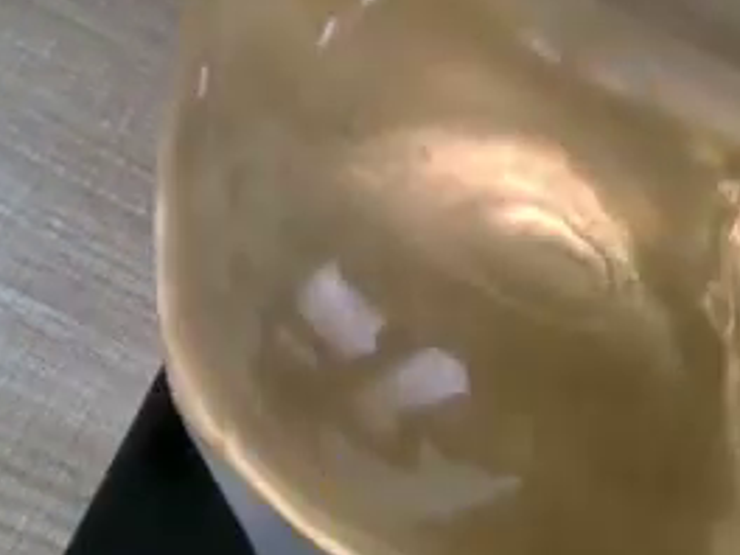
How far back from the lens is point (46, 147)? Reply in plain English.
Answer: Somewhere near 188 millimetres.
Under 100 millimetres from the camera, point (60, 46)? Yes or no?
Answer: No.
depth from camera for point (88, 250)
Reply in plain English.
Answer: Maybe 182 millimetres.
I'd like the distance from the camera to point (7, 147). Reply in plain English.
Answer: 187 millimetres or so.
